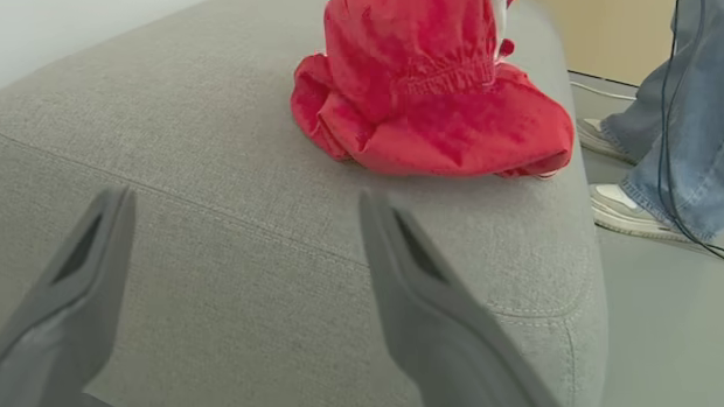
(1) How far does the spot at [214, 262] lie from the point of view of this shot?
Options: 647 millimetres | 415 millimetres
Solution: 415 millimetres
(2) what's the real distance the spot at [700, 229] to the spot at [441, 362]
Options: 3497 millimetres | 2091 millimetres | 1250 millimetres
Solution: 1250 millimetres
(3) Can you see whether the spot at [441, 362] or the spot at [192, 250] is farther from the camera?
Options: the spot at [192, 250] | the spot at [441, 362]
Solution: the spot at [192, 250]
